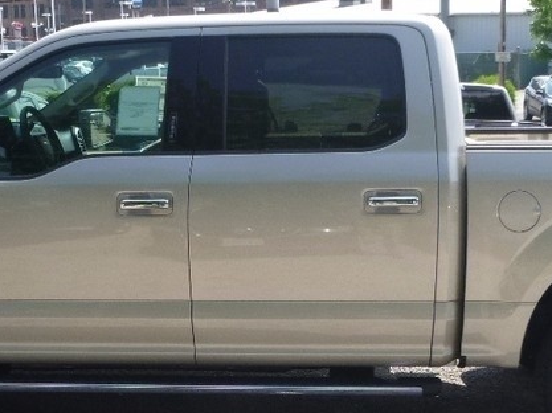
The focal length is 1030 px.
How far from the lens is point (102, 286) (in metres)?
4.78

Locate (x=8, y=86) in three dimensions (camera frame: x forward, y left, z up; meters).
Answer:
(4.84, 1.25, 0.56)

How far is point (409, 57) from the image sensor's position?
4.73 metres

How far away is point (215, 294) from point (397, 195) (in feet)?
3.11

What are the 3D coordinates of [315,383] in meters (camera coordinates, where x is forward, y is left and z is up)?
(4.75, -0.18, -0.81)

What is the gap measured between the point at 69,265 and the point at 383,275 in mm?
1440

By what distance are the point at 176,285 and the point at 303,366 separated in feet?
2.32

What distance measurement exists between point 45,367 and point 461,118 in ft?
7.68

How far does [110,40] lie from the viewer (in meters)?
4.88

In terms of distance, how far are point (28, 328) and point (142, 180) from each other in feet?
2.98

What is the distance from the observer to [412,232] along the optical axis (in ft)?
15.0

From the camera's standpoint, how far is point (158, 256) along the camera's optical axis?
473 centimetres

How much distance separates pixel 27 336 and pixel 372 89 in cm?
200

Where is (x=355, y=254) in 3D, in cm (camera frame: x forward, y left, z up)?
(461, -35, -21)

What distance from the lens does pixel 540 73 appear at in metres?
53.6

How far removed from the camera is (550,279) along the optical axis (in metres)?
4.59

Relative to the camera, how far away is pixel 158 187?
15.4 feet

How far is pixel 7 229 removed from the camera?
479 cm
